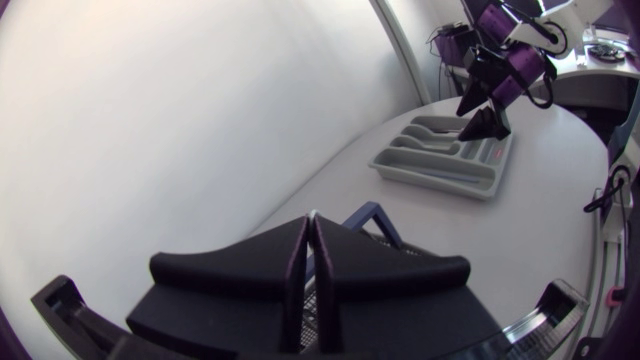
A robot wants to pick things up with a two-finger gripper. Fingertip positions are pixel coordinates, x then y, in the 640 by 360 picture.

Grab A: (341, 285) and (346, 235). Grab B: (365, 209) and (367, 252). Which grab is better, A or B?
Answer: B

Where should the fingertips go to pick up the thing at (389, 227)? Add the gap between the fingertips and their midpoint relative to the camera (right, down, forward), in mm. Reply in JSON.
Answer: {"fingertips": [[344, 245], [399, 208]], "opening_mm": 80, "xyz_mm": [73, 76, 254]}

